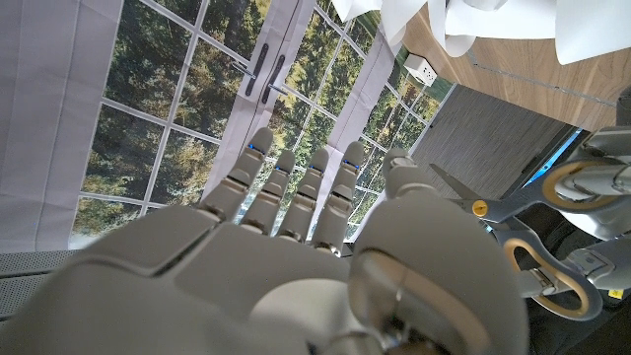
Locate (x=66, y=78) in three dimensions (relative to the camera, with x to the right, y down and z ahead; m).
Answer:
(-0.474, -0.184, 0.412)

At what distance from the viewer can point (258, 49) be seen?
543 millimetres

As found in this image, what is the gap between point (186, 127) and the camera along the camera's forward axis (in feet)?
1.756

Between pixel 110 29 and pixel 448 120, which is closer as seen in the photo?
pixel 110 29

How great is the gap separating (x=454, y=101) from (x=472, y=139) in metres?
0.366

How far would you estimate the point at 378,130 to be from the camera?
0.933 m

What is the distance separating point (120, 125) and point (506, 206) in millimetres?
682

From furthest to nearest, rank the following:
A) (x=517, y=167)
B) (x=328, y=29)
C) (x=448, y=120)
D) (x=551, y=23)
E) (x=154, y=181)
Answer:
(x=448, y=120) → (x=517, y=167) → (x=328, y=29) → (x=154, y=181) → (x=551, y=23)

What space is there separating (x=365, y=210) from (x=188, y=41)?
0.982 meters

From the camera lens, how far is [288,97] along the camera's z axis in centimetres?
63.3

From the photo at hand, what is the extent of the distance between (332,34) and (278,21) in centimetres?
16.5

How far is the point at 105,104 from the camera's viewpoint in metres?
0.450

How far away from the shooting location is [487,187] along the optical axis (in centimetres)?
175.2

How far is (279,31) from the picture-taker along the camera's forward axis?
0.547 meters

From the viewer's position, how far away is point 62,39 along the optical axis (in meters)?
0.389

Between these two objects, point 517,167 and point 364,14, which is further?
point 517,167

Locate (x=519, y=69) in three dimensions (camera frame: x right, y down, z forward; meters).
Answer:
(0.487, -0.260, 0.536)

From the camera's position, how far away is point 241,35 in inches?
20.17

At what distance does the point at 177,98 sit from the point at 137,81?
2.89 inches

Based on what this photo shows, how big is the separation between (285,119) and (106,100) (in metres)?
0.393

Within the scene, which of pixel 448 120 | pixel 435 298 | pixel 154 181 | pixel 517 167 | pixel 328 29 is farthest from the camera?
pixel 448 120

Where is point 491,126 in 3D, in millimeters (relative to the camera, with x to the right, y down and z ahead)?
(1382, -432, 1765)

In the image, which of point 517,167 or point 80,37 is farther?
point 517,167
